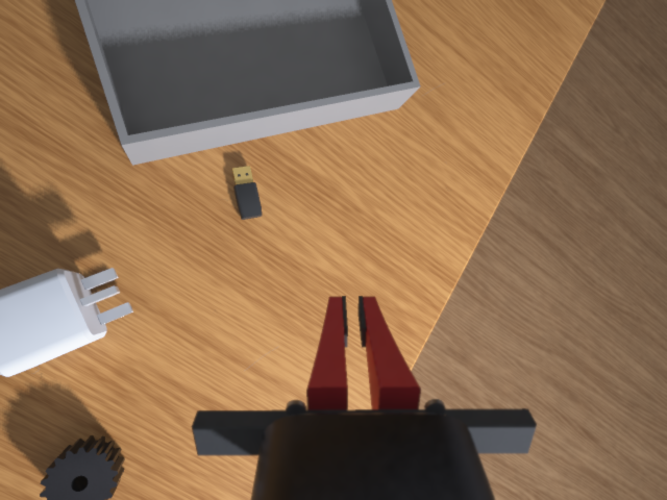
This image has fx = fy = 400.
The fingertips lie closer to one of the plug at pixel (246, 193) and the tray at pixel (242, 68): the plug.
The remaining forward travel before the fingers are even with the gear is 11 millimeters.
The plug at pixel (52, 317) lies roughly 152 millimeters from the fingertips.
